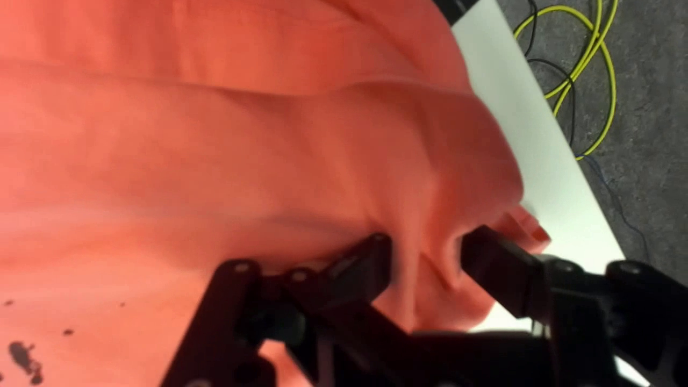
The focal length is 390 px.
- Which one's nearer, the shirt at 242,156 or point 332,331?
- point 332,331
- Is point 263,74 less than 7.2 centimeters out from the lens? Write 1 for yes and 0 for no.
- 0
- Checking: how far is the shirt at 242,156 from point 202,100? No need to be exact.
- around 2 centimeters
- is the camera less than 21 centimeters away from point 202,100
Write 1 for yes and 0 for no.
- 1
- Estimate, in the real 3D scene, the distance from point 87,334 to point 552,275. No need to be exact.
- around 15 centimeters
